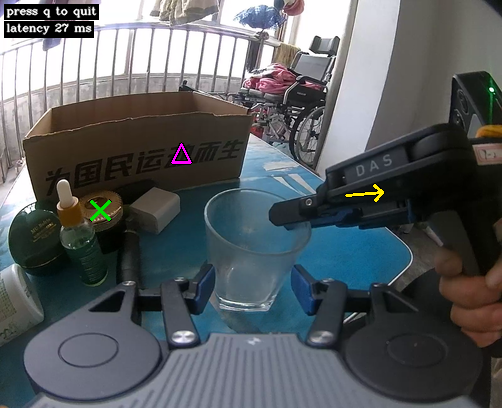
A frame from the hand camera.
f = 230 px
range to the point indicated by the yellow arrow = 108 millimetres.
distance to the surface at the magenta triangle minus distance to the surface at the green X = 97 millimetres.
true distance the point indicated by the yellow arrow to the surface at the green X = 237 millimetres.
